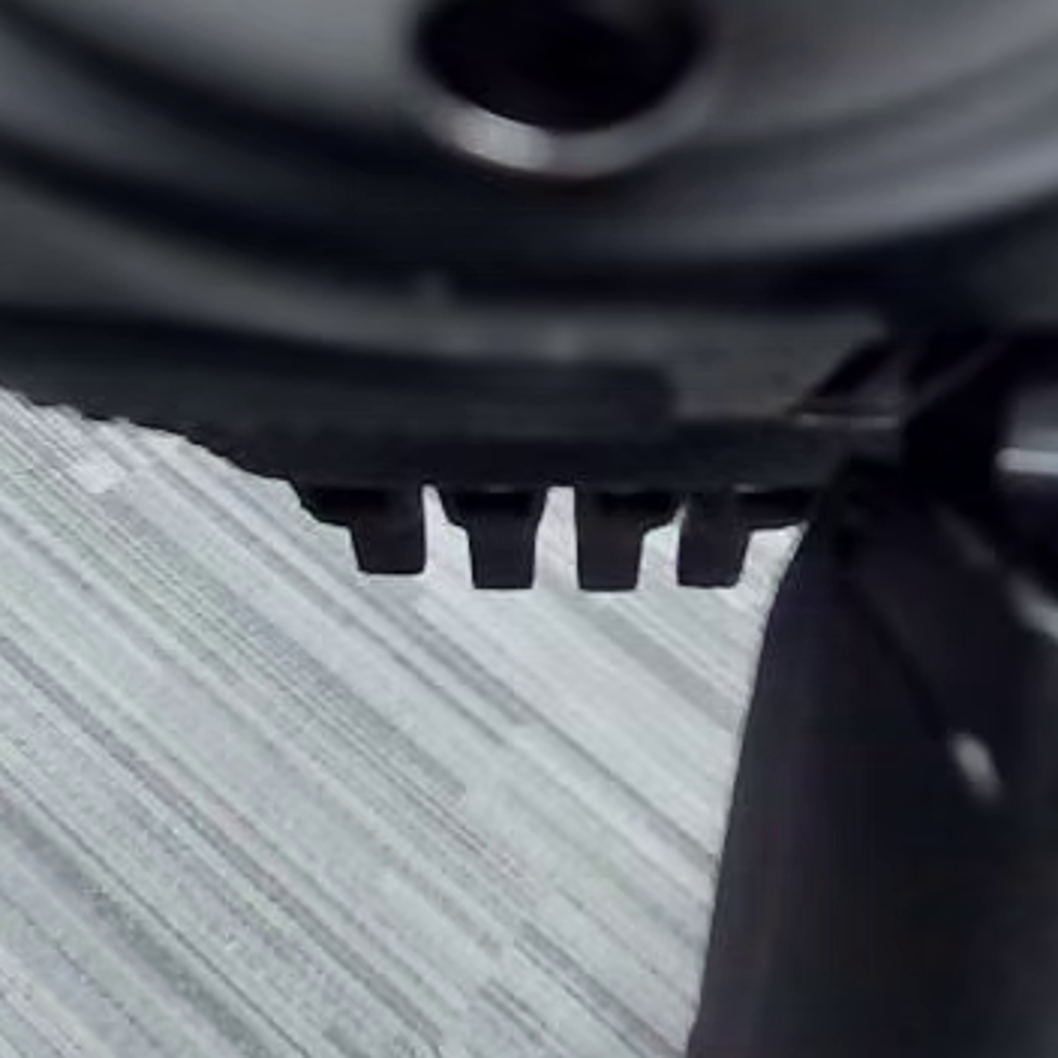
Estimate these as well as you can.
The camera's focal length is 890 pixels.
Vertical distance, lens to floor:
25.9 inches
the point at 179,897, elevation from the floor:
0.0 inches
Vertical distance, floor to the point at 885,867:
24.3 inches
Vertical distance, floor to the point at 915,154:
25.2 inches
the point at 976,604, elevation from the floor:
24.7 inches
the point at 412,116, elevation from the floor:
24.9 inches
